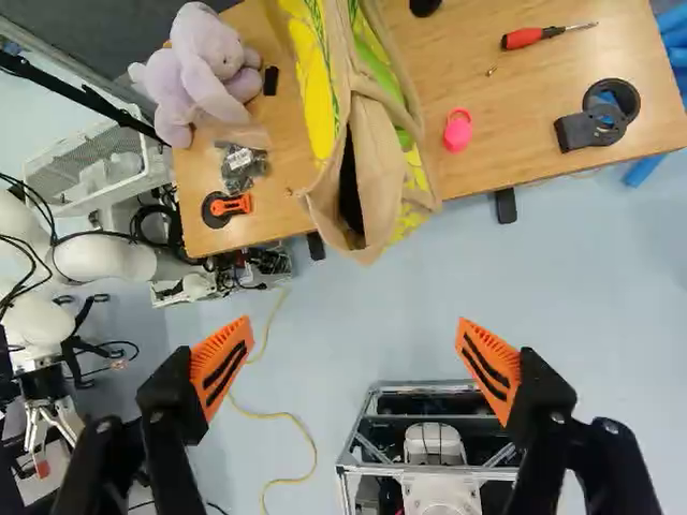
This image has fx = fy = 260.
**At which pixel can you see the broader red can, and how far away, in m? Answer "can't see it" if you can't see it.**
can't see it

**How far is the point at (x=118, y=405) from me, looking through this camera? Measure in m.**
1.753 m

